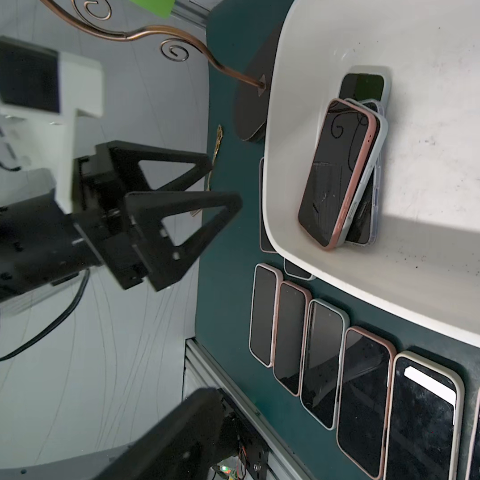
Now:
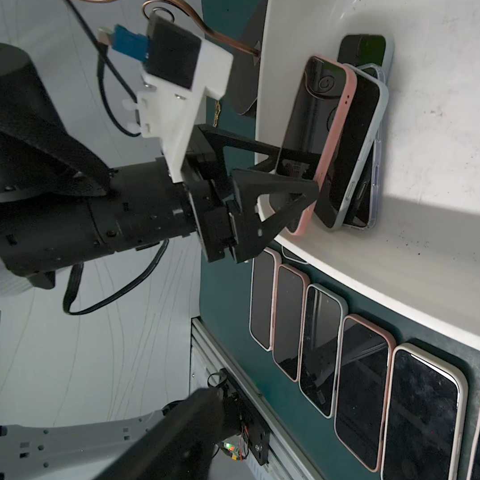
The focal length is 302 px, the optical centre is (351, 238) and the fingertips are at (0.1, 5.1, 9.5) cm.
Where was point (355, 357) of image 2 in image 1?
[357, 369]
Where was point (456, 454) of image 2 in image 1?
[455, 454]
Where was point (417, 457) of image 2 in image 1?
[419, 460]
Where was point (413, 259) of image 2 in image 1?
[412, 272]
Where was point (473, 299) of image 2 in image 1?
[467, 304]
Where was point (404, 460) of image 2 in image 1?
[406, 465]
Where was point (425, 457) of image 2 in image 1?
[426, 459]
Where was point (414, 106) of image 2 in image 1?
[409, 136]
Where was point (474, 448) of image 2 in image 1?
[471, 446]
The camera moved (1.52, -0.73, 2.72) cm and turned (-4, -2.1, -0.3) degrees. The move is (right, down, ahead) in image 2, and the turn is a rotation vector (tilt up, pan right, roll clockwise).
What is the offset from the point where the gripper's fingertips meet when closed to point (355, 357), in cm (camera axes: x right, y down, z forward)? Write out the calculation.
Same point in image 1: (357, 369)
Lens distortion: small
Without the rotation = (357, 369) rotated by (4, 2.1, 0.3) degrees = (367, 345)
Parallax in x = 367 - 355 = 12 px
Pixels from centre = 367 - 351 = 16 px
Depth = (focal length · move right - pixels from centre · move ahead) / parallax = (302 · 1.52 - 16 · 2.72) / 12 = (459.04 - 43.52) / 12 = 415.52 / 12 = 34.6 cm
Right of the camera ≈ 0.6 cm
Down from the camera ≈ 12.8 cm
From the fingertips = (right, down, depth) - fingertips = (0.6, 12.8, 34.6) - (0.1, 5.1, 9.5) = (0.5, 7.7, 25.1) cm
Would the fingertips close on that exact spot? no
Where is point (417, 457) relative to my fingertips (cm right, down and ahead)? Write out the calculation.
Same point in image 1: (419, 460)
Lens distortion: small
Without the rotation = (419, 460) rotated by (4, 2.1, 0.3) degrees = (426, 431)
Parallax in y = 431 - 457 = -26 px
Pixels from centre = 431 - 238 = 193 px
Depth = (focal length · move down - pixels from centre · move ahead) / parallax = (302 · (-0.73) - 193 · 2.72) / (-26) = (-220.46 - 524.96) / (-26) = -745.42 / (-26) = 28.7 cm
Right of the camera ≈ 6.3 cm
Down from the camera ≈ 19.5 cm
From the fingertips = (right, down, depth) - fingertips = (6.3, 19.5, 28.7) - (0.1, 5.1, 9.5) = (6.2, 14.4, 19.2) cm
Would the fingertips close on that exact spot? no
